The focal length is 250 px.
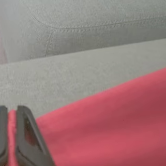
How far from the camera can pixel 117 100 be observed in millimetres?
135

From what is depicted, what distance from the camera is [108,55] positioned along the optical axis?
307mm

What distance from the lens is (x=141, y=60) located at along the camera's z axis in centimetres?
29.3

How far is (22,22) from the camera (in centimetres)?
53.8

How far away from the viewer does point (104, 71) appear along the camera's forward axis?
10.65 inches

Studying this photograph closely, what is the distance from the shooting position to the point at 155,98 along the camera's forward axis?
14.0cm

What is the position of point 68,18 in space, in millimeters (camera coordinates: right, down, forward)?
(-28, -117, 477)

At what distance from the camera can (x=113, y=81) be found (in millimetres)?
253

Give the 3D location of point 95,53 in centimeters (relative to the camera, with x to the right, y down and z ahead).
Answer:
(1.3, -3.5, 31.3)

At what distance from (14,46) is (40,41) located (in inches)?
5.76

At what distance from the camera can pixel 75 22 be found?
1.551 feet

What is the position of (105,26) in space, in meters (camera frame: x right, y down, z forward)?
(0.038, -0.099, 0.481)

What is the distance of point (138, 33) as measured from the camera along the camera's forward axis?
50.1cm

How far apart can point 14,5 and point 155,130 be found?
565mm
